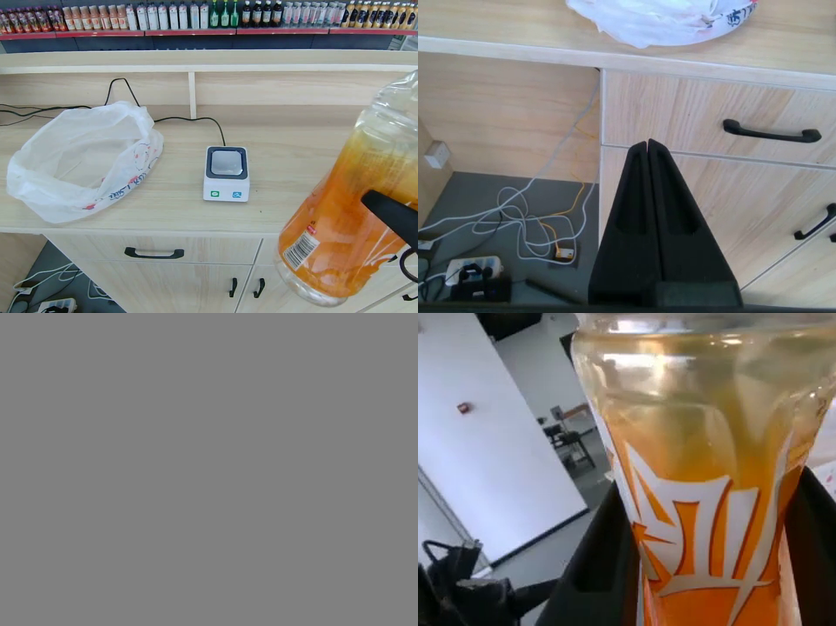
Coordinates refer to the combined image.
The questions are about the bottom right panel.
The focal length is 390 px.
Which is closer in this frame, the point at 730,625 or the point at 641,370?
the point at 641,370

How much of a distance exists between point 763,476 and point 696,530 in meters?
0.020

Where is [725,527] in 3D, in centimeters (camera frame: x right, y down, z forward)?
(2.4, 1.4, 8.9)

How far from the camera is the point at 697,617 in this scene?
100 mm

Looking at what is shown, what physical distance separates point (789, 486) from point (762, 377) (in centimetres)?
3.2

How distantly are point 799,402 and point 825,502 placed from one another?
0.031 m

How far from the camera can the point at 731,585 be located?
96mm

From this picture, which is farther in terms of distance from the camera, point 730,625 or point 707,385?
point 730,625

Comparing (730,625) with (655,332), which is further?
(730,625)

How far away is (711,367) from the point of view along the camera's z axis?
0.236ft

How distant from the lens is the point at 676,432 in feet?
0.260

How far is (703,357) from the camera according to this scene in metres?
0.071

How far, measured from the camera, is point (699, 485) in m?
0.084

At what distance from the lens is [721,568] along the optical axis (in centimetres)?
9.4

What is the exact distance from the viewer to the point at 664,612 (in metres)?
0.102

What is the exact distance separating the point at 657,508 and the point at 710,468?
0.016 metres

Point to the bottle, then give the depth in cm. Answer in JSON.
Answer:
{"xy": [710, 513], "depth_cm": 8.7}

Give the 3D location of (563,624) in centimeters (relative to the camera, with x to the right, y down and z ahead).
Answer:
(-1.1, 2.8, 7.2)
